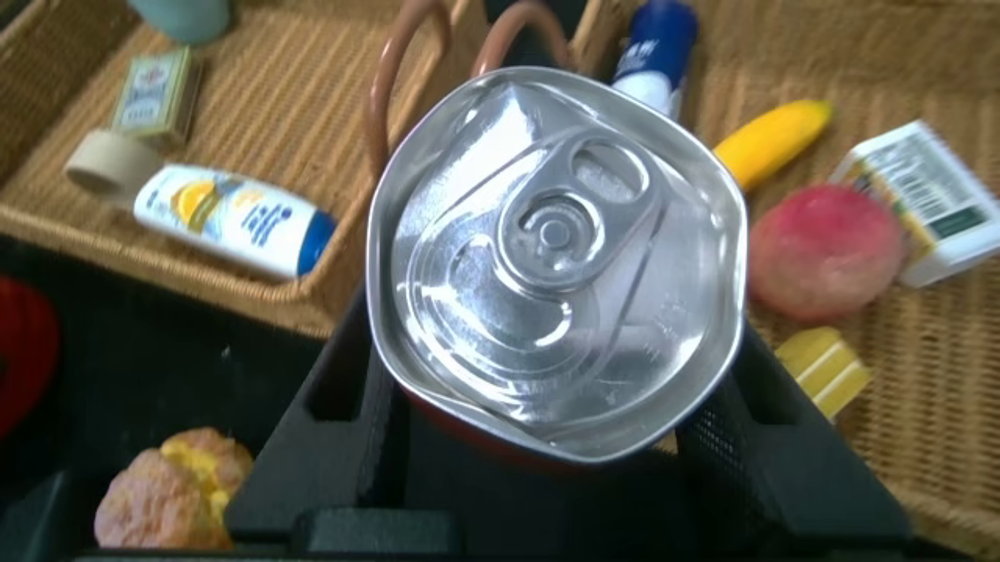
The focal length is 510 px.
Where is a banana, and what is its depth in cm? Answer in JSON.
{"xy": [772, 141], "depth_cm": 30.8}
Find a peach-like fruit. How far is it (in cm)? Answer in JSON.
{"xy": [825, 252], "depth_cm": 24.2}
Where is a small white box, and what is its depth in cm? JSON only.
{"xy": [917, 197], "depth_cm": 26.5}
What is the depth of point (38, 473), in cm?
32.9
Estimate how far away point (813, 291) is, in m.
0.251
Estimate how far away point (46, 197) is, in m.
0.431
